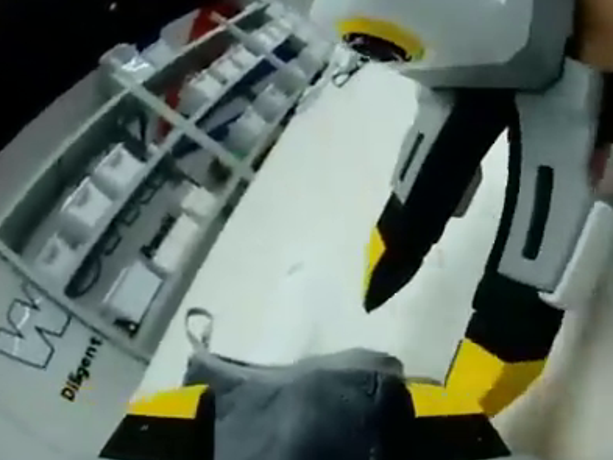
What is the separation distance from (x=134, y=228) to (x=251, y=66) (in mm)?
1975

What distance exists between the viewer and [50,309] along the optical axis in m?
1.79

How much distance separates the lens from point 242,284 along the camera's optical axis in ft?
1.69

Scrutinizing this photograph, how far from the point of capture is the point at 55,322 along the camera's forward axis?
1.78 metres

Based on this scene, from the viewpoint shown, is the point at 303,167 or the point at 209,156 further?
the point at 209,156

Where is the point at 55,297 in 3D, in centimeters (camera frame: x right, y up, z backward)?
(-134.6, -34.7, -137.1)

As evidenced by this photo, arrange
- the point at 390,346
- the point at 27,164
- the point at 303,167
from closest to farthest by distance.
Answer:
the point at 390,346 < the point at 303,167 < the point at 27,164

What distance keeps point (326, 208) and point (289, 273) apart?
0.10 m

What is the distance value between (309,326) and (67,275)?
183.0 centimetres

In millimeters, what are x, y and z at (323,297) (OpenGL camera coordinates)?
(16, -61, -299)

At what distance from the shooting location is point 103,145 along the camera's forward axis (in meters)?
2.37

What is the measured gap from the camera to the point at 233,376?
0.18 metres

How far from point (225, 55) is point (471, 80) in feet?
11.17

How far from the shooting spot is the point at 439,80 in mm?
107

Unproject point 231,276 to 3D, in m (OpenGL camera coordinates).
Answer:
(-0.137, -0.085, -0.592)

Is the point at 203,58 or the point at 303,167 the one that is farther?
the point at 203,58

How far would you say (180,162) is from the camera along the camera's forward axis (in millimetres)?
2845

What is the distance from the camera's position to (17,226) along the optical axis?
5.004 ft

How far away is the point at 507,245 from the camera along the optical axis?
86 millimetres

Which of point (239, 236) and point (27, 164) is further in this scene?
point (27, 164)

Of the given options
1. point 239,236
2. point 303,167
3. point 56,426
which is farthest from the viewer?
point 56,426

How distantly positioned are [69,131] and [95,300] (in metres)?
1.52

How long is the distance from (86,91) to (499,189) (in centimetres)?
350.9
